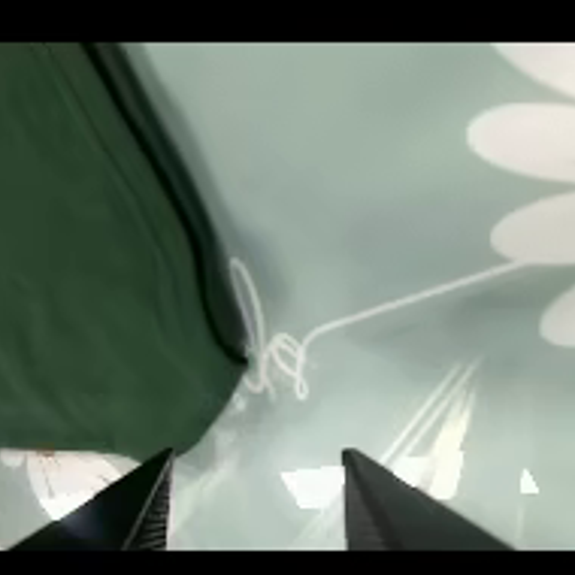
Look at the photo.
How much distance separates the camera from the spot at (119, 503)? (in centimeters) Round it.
15
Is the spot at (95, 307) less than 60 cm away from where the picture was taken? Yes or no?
yes
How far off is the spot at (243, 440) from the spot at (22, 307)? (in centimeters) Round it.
12
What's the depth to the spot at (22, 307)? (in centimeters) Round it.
30
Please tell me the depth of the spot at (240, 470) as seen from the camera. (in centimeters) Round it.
26
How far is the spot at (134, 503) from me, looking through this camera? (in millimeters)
149
